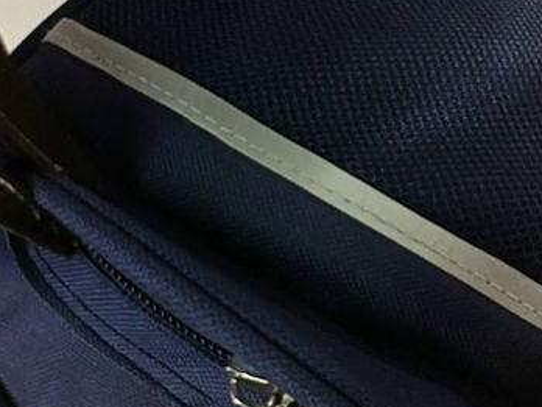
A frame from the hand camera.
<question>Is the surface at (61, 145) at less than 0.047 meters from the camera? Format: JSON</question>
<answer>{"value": false}</answer>
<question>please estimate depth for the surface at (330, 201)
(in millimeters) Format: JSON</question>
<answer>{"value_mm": 108}</answer>
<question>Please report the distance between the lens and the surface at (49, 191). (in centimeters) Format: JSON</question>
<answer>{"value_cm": 8.9}</answer>
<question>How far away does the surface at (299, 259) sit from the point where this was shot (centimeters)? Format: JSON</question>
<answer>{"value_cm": 10.4}</answer>
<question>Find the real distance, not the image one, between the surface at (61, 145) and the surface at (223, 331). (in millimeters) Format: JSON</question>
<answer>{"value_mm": 43}</answer>
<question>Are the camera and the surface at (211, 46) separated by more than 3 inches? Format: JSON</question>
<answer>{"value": true}</answer>
